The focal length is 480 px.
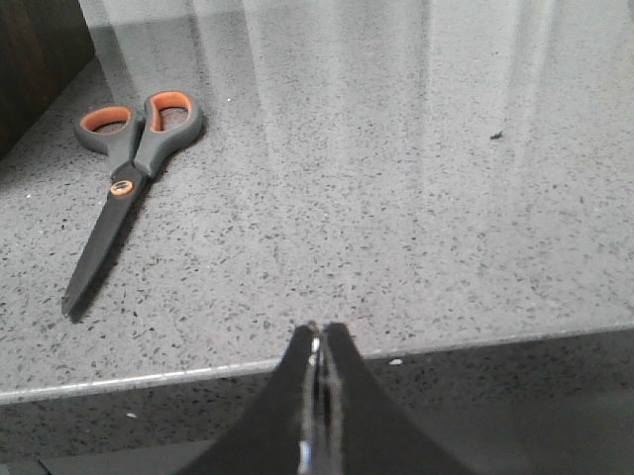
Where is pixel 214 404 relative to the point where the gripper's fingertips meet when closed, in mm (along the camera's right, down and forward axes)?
(-37, 29, 50)

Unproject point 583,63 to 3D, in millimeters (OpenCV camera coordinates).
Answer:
(186, -115, 345)

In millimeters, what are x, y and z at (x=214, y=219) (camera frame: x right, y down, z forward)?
(-51, -4, 232)

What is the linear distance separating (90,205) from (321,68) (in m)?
0.211

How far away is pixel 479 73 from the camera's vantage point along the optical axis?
0.347 m

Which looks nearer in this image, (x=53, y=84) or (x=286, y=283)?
(x=286, y=283)

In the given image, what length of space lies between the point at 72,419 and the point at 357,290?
0.109 meters

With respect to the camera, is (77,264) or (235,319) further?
(77,264)

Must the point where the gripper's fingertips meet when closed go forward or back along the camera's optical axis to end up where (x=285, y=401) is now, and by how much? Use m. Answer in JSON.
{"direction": "back", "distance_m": 0.037}

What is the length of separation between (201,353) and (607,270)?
6.01 inches

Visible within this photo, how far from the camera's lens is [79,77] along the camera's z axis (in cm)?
40.4

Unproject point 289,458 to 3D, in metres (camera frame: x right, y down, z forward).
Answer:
(-0.004, 0.031, 0.064)

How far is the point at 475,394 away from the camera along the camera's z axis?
0.569ft

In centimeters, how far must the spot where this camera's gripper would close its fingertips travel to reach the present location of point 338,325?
1.1

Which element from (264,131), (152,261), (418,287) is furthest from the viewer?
(264,131)

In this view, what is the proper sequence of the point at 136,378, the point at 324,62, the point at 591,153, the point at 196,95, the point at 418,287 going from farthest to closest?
1. the point at 324,62
2. the point at 196,95
3. the point at 591,153
4. the point at 418,287
5. the point at 136,378

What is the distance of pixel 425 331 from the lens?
16.8cm

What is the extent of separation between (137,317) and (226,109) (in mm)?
188

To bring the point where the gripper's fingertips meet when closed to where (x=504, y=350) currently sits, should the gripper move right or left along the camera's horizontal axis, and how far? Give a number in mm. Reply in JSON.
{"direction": "right", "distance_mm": 61}

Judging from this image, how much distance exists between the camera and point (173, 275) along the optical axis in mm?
202

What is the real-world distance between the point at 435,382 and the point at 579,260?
76 mm

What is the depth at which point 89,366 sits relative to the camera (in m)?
0.168

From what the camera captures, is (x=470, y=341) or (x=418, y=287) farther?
(x=418, y=287)

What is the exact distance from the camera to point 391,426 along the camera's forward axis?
0.239 feet

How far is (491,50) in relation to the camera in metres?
0.382

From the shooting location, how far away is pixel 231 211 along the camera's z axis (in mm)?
236

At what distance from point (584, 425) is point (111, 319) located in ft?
0.599
